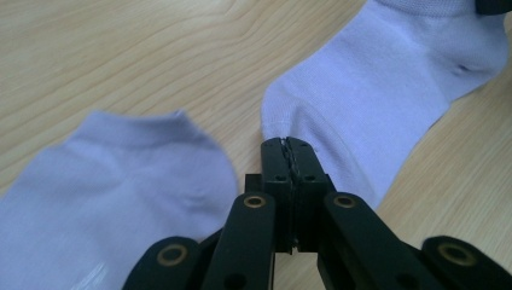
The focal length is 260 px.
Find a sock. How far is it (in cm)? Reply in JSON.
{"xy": [361, 99], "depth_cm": 17.0}
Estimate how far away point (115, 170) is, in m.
0.142
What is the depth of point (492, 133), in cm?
17.0
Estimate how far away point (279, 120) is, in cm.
15.0
